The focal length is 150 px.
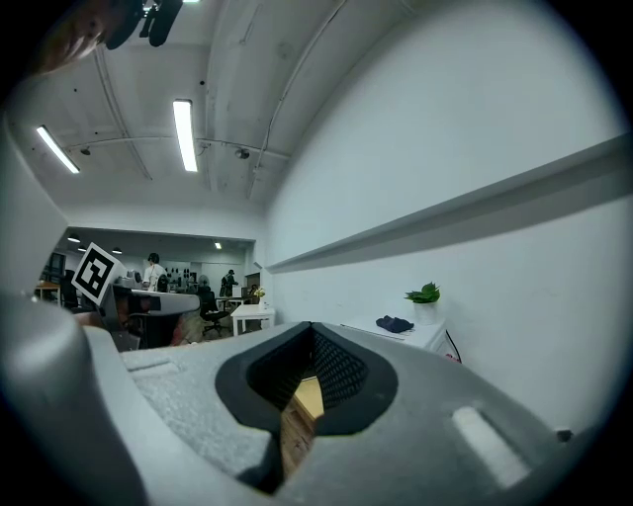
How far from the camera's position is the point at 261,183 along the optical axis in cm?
273.4

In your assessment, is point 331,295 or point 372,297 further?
point 331,295

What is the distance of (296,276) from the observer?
6.656 feet

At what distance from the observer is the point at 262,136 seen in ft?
5.732

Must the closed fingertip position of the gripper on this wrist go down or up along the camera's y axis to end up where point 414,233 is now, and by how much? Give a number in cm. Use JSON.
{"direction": "up", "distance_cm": 14.1}

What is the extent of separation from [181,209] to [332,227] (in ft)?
11.188

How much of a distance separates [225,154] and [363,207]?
97.44 inches

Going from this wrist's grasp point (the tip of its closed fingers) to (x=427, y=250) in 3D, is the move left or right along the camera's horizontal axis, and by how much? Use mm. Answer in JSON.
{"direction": "right", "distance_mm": 574}

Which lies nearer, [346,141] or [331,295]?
[346,141]

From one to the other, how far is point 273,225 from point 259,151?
1265 millimetres

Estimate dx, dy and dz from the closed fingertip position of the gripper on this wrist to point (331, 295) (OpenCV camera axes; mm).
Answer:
(172, 363, 1212)

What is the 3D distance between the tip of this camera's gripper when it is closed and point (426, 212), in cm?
72.2

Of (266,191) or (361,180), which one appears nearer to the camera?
(361,180)

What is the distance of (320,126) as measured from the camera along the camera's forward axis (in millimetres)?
1279

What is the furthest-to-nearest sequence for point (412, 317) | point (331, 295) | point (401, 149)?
point (331, 295)
point (412, 317)
point (401, 149)

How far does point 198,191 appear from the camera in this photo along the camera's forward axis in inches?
109.20

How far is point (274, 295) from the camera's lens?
301.8 cm

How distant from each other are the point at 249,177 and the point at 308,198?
196.7 cm

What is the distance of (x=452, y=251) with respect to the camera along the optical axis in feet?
1.759

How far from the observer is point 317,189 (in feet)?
4.251

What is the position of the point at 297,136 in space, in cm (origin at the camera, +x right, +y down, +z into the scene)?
(-22.2, -153.4, 173.4)

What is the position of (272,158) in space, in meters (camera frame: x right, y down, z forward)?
(-0.653, -1.457, 2.119)

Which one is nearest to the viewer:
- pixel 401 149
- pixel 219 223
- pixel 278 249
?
pixel 401 149

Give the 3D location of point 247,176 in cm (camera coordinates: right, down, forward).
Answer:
(-131.1, -147.3, 266.8)

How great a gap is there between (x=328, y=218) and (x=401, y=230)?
1.776 feet

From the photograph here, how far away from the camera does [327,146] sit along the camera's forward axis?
3.814ft

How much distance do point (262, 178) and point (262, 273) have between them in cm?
201.7
